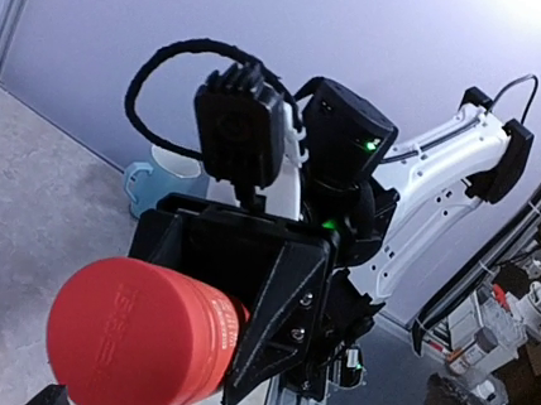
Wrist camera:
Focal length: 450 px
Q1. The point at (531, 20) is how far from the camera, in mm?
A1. Around 597 millimetres.

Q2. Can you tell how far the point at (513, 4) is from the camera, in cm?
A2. The point at (513, 4) sits about 59.3 centimetres away.

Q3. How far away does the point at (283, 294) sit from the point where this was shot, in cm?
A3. 18.6 centimetres.

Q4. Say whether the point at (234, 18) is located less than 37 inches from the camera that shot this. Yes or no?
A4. Yes

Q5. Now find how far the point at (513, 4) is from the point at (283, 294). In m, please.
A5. Straight line: 0.662 metres.

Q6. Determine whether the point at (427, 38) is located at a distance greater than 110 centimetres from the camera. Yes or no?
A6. No

